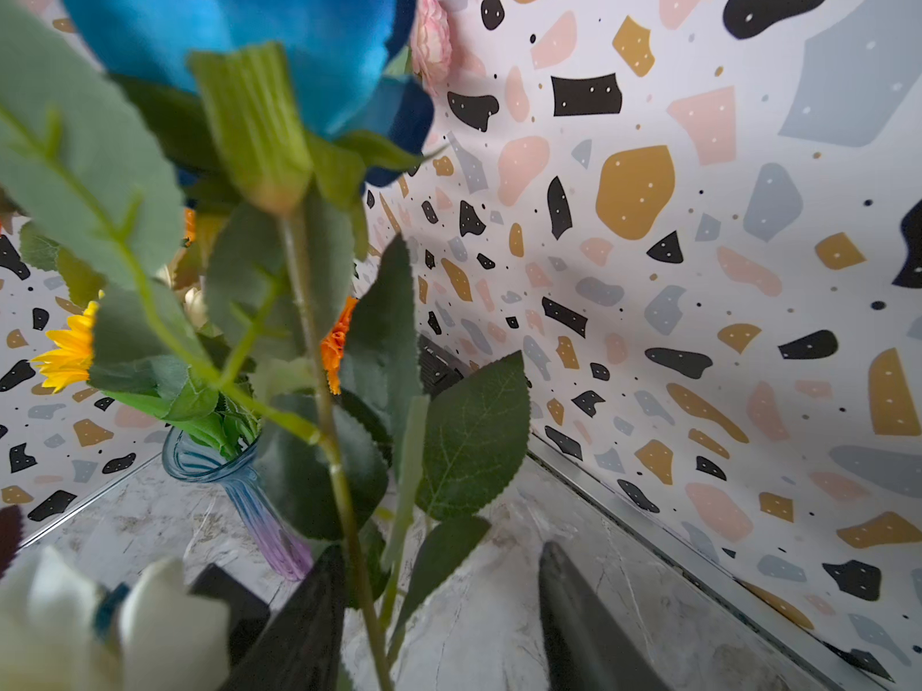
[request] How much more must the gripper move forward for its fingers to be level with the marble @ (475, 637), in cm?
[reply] 15.8 cm
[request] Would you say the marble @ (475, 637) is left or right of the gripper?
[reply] Right
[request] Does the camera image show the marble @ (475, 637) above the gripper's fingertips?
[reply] No
